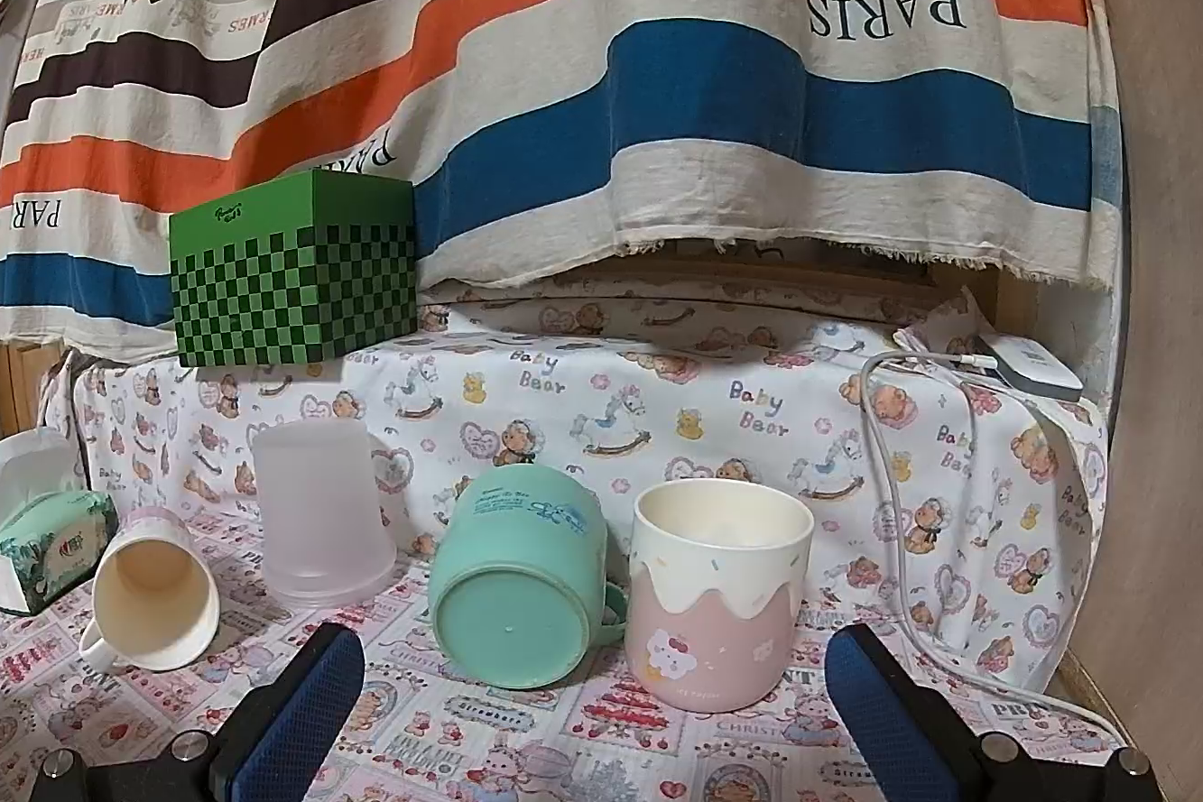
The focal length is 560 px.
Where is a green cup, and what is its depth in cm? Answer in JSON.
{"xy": [522, 593], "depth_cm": 23.3}
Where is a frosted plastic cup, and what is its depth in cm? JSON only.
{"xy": [327, 544], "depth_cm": 32.1}
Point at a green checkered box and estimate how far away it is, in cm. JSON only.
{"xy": [297, 267], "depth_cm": 31.4}
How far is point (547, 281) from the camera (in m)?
0.427
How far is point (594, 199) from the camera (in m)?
0.303
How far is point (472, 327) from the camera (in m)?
0.443
